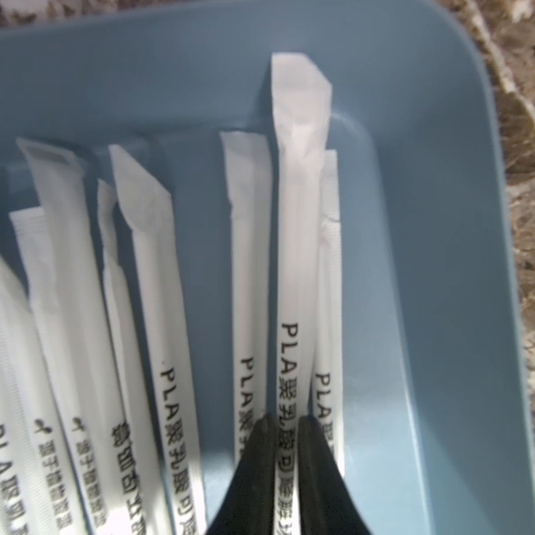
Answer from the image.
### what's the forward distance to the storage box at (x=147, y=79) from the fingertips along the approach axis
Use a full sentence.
In the gripper's forward direction, the gap from the tips to the storage box at (x=147, y=79) measures 1.9 cm.

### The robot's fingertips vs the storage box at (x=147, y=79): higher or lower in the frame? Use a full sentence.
The robot's fingertips are lower in the frame.

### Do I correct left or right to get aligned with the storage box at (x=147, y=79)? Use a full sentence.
To bring the tool in line with the storage box at (x=147, y=79), nudge it left.

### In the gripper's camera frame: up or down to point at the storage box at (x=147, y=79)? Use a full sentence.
To point straight at the storage box at (x=147, y=79), the robot's hand shifts in its camera picture up.

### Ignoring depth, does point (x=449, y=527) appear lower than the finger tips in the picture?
Yes.

